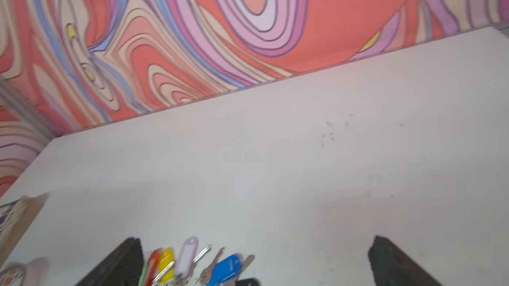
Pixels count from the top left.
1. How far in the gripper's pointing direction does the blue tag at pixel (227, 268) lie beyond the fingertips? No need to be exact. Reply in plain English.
Looking down the gripper's axis, the fingertips are behind the blue tag at pixel (227, 268) by 125 millimetres.
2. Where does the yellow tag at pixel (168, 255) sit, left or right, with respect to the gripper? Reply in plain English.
The yellow tag at pixel (168, 255) is positioned to the gripper's left.
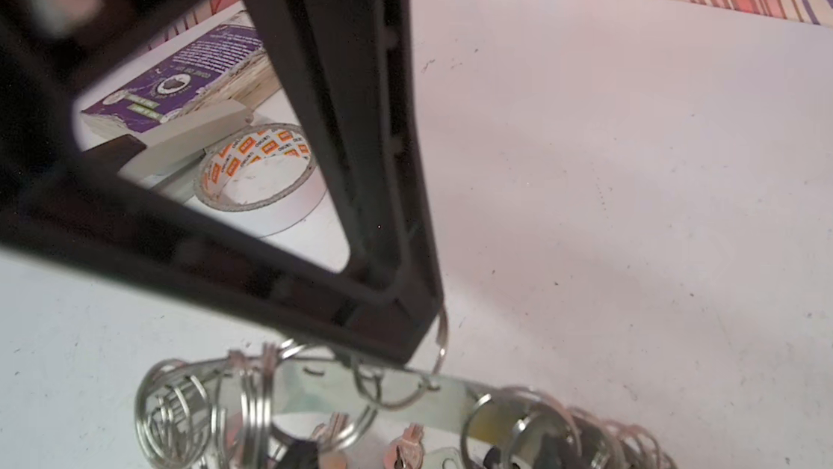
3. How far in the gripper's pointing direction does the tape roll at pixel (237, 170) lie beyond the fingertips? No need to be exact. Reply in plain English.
Looking down the gripper's axis, the fingertips are behind the tape roll at pixel (237, 170) by 278 millimetres.
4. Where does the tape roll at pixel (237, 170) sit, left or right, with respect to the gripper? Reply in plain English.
The tape roll at pixel (237, 170) is positioned to the gripper's left.
